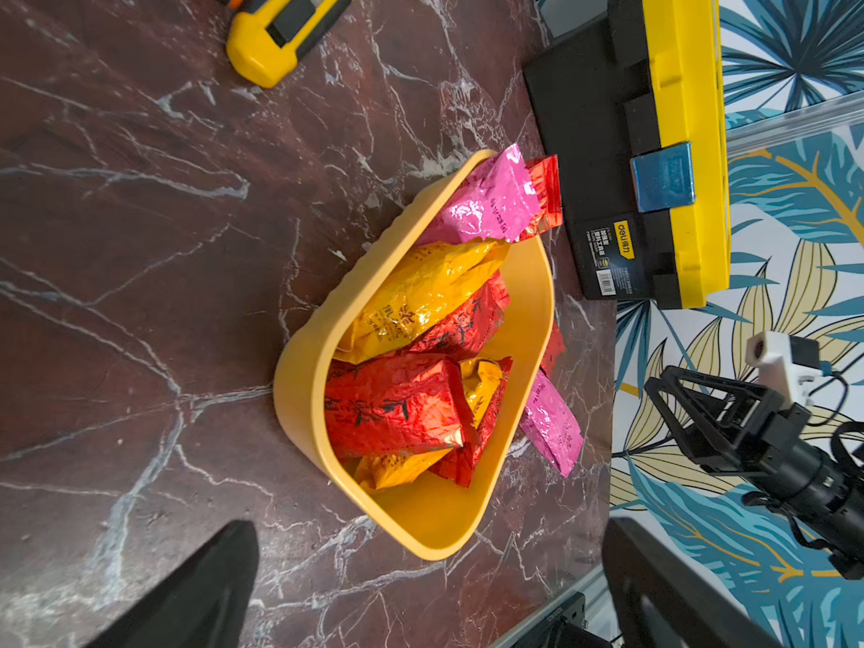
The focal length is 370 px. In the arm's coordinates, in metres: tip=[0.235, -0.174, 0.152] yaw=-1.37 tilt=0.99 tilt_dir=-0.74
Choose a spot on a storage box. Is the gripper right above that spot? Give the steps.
Storage box: pixel (299, 396)
Where the gripper would land: (211, 442)
Offset right in the image ≈ 0.017 m
Offset up in the image ≈ 0.023 m
Image right, in the arm's axes = (cos(yaw), sin(yaw)) = (cos(-1.37), sin(-1.37)) = (0.199, -0.980)
Image up, in the arm's axes = (-sin(yaw), cos(yaw)) = (0.980, 0.199)
Move = offset right × image right + offset up × image up = 0.017 × (0.199, -0.980) + 0.023 × (0.980, 0.199) = (0.026, -0.012) m
New position = tip + move = (0.235, -0.174) + (0.026, -0.012) = (0.261, -0.186) m
Distance to move = √(0.026² + (-0.012)²) = 0.029 m
Lined up (within 0.02 m)? 0.029 ≥ 0.02, so no
